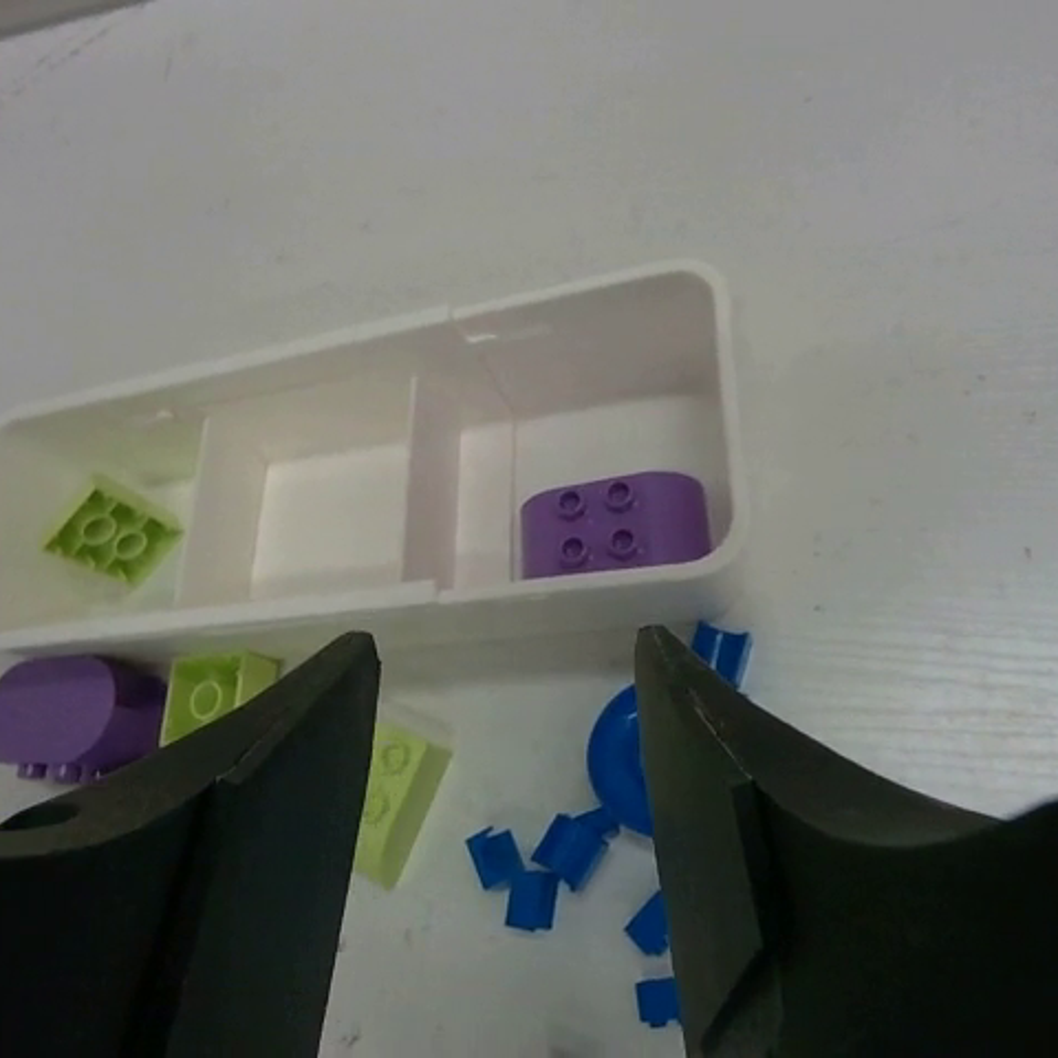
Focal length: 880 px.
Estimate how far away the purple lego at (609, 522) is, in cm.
28.5
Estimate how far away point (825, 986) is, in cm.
5.8
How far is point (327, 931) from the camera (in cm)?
11.1
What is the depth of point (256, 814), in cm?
8.4
